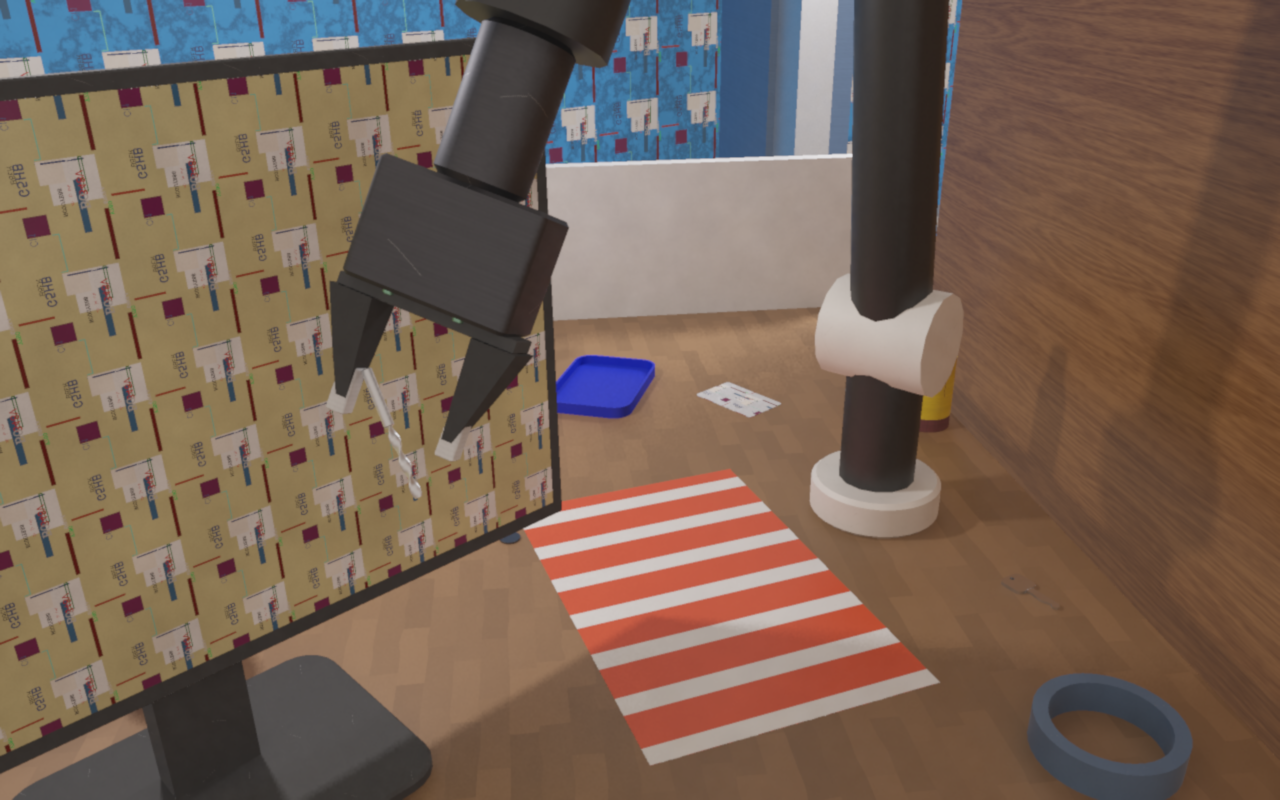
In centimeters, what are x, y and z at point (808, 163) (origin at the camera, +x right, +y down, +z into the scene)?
(22.9, -32.1, 140.6)

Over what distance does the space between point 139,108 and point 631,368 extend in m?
0.822

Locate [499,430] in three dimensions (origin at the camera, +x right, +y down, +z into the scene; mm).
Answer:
(-98, 21, 722)

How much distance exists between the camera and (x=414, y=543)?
0.698m

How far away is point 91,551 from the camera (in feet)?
1.791

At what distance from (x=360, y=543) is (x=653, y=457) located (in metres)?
0.449

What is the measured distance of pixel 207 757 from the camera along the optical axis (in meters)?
0.645

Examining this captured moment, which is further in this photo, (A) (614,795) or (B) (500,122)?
(A) (614,795)

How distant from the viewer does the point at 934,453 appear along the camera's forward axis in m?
1.072

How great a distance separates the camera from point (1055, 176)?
1.154 metres

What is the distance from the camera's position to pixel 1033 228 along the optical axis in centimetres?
121.0

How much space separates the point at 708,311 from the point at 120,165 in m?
1.036

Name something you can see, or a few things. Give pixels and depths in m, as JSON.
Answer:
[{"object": "card", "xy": [739, 399], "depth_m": 1.199}]

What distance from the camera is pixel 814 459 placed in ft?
3.486

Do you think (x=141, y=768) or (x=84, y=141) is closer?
(x=84, y=141)

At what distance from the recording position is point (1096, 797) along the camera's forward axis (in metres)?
0.644

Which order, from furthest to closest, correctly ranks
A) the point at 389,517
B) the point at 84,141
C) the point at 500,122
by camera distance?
1. the point at 389,517
2. the point at 84,141
3. the point at 500,122

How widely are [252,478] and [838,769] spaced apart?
16.05 inches
